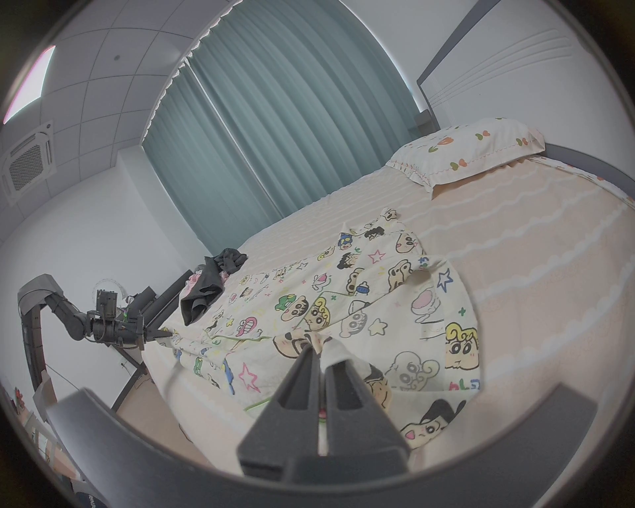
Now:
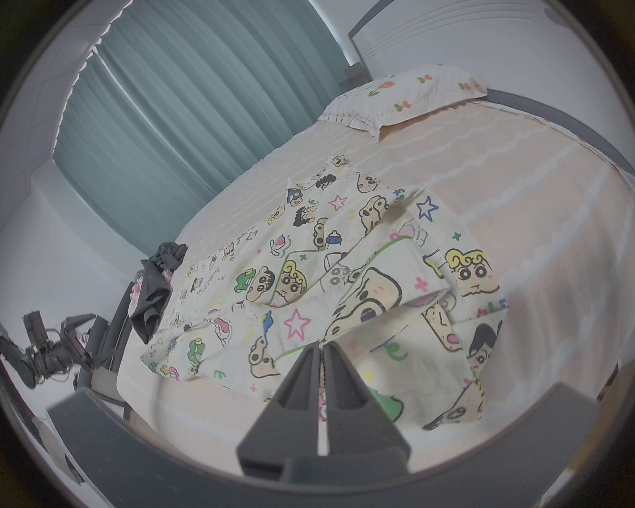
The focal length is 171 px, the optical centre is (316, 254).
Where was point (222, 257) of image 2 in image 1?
[273, 277]
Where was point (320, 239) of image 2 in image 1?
[352, 286]
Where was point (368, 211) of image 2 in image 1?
[395, 272]
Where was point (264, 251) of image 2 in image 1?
[307, 283]
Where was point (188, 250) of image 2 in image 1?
[247, 260]
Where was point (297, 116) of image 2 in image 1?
[367, 158]
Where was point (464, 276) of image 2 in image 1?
[455, 350]
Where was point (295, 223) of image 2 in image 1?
[338, 266]
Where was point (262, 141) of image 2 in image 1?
[332, 176]
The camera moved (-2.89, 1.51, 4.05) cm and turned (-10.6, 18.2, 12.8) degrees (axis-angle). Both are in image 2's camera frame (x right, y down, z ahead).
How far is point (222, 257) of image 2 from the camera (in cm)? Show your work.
Match in image 1: (273, 277)
Lens distortion: too large to triangulate
Depth by eye ~ 37.4 cm
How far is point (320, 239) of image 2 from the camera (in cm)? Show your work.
Match in image 1: (352, 286)
Lens distortion: small
With the camera's turn undone = (352, 286) rotated by (10.6, -18.2, -12.8) degrees = (300, 251)
Parallax in x = 300 - 320 = -20 px
Pixels from centre = 300 - 316 = -16 px
Depth = (focal length * move right - pixels from centre * move ahead) / parallax = (171 * (-2.89) - (-16) * 4.05) / (-20) = (-494.19 - (-64.8)) / (-20) = -429.39 / (-20) = 21.5 cm
